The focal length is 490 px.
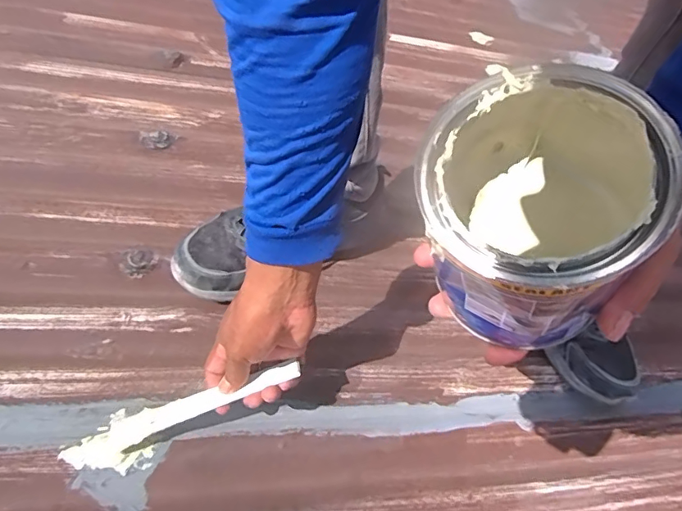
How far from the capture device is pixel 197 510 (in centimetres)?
44.1

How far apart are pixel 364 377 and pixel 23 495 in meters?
0.334

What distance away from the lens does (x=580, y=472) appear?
55.1 centimetres

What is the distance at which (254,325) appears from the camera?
1.303 feet

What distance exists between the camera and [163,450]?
1.504 feet

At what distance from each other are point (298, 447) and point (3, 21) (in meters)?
0.832

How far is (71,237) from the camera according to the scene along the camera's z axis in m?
0.585

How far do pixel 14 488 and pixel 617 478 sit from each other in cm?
60.8

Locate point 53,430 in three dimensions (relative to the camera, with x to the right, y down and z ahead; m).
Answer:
(-0.268, 0.163, 0.459)

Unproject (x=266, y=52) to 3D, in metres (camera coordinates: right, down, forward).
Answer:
(-0.043, -0.118, 0.287)

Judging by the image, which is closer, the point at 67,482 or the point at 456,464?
the point at 67,482

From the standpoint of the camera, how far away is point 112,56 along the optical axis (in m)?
0.829

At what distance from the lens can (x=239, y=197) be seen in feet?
2.346

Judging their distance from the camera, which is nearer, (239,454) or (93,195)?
(239,454)

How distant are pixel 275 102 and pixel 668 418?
633mm

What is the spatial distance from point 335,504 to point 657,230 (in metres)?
0.392

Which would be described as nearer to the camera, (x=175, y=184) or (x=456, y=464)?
(x=456, y=464)

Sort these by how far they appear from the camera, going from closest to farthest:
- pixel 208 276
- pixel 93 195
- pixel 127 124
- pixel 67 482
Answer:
pixel 67 482 < pixel 208 276 < pixel 93 195 < pixel 127 124

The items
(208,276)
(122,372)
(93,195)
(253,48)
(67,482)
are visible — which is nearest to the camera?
(253,48)

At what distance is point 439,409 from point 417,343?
0.283ft

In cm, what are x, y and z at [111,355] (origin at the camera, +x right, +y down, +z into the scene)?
(-24.0, 10.5, 51.4)

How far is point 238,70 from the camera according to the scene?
30.3 cm

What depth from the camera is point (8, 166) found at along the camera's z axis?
24.61 inches
